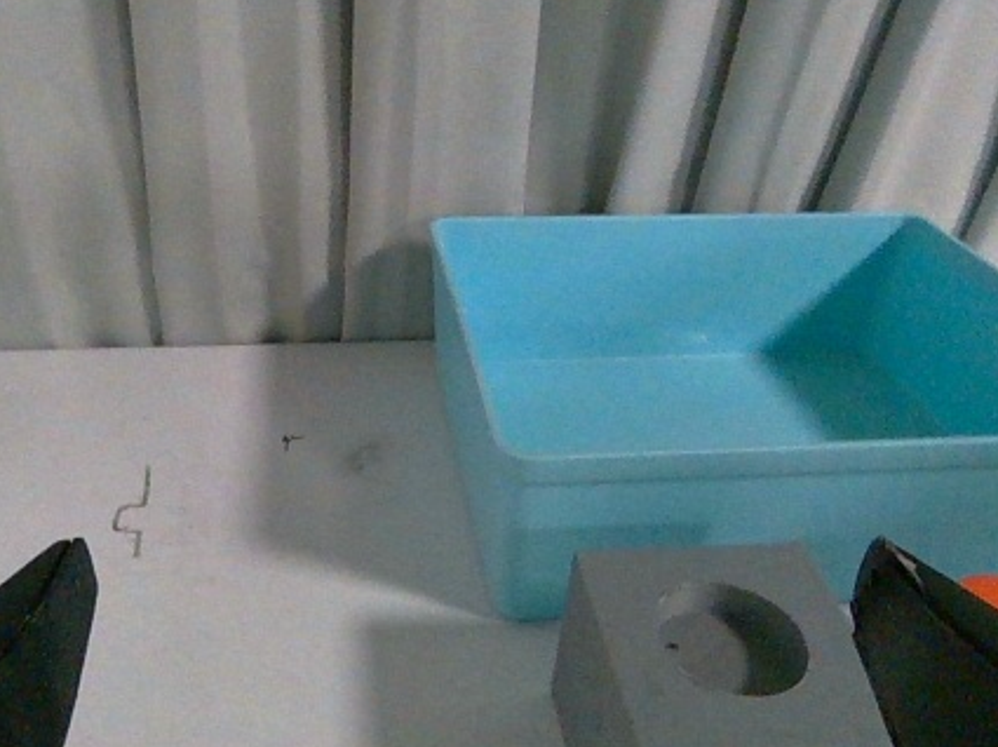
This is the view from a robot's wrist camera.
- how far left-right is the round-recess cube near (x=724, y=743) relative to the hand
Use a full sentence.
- To line the gripper up with the round-recess cube near (x=724, y=743), it needs to move 0.099 m to the right.
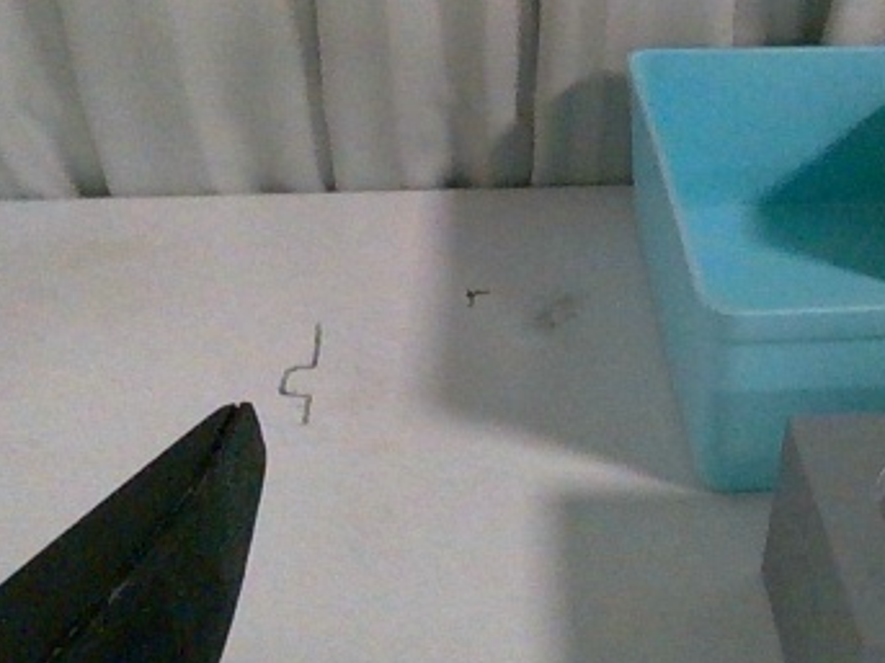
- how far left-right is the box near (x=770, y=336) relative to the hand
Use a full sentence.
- To line the gripper up with the box near (x=770, y=336), it needs to move 0.066 m to the right.
